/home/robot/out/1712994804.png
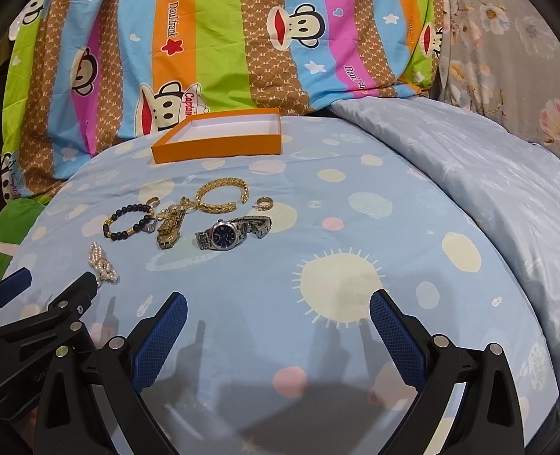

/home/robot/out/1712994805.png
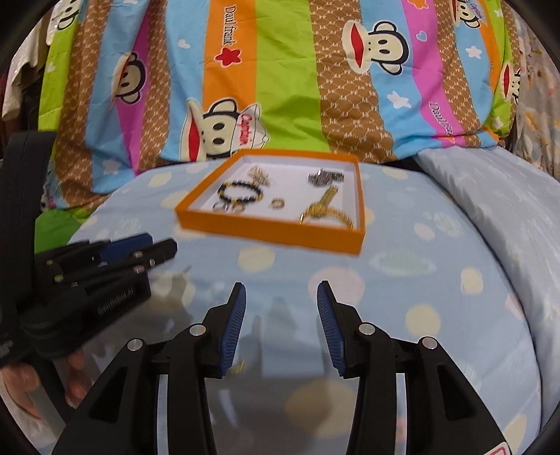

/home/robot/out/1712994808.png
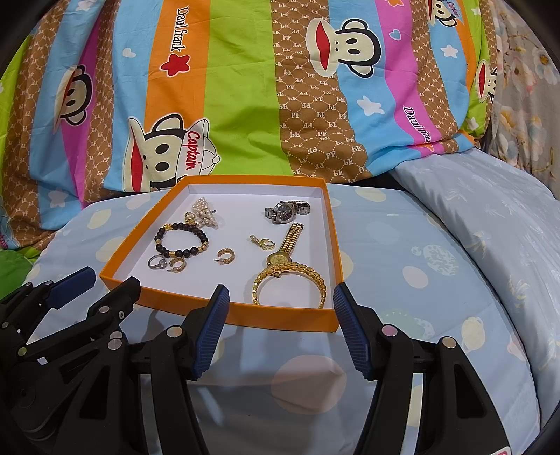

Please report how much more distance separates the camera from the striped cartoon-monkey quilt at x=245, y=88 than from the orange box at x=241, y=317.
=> about 21.3 cm
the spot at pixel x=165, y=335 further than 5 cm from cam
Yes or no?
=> yes
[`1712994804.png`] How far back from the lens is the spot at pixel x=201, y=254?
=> about 18.1 cm
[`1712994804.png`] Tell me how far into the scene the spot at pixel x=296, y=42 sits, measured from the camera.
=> about 54.0 cm
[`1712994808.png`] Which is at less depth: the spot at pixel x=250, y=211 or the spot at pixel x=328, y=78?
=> the spot at pixel x=250, y=211
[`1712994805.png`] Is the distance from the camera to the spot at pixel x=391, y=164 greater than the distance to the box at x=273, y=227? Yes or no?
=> yes
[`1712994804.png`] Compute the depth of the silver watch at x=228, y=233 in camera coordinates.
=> about 18.4 cm
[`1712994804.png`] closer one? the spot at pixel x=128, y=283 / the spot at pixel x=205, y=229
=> the spot at pixel x=128, y=283
